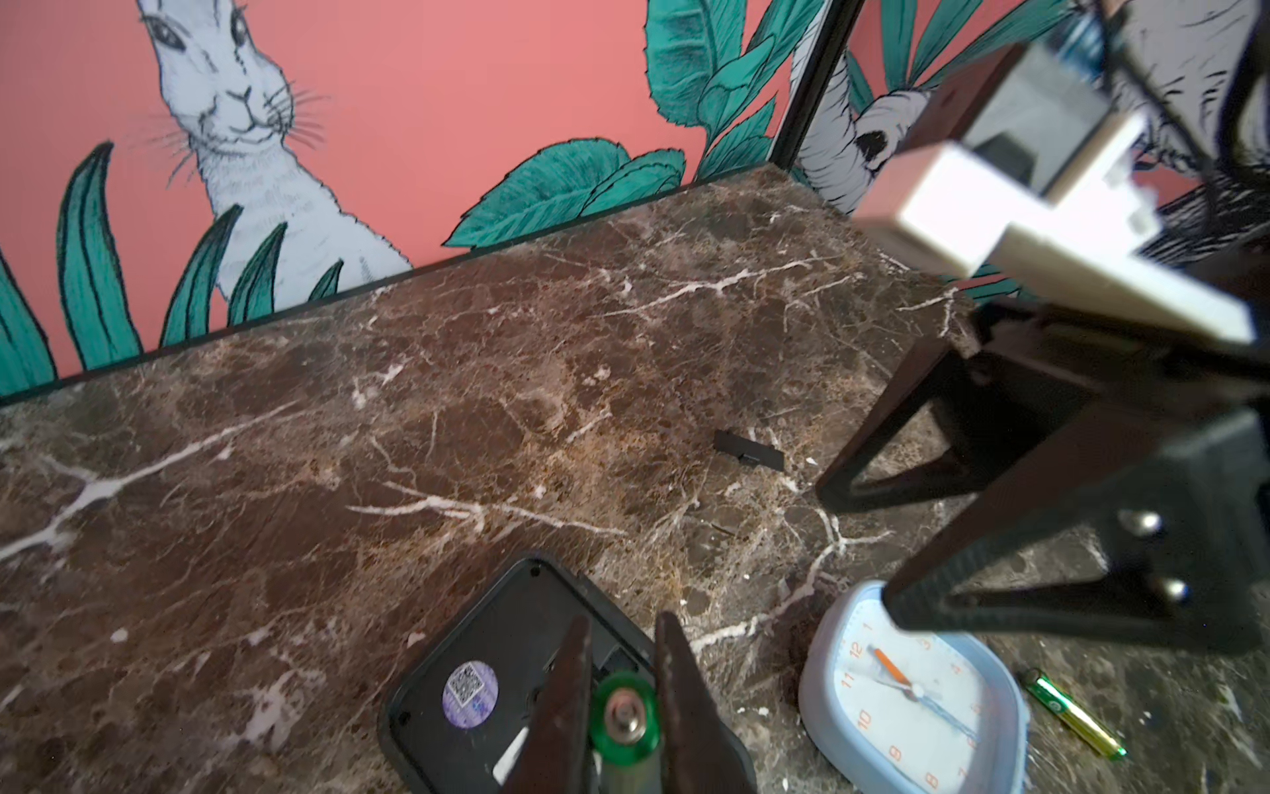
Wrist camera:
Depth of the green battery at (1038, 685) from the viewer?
Roughly 26.7 cm

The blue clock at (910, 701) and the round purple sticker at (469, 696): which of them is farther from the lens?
The blue clock

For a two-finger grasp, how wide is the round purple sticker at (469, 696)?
Roughly 2.3 cm

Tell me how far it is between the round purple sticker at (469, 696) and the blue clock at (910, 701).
Roughly 21.7 cm

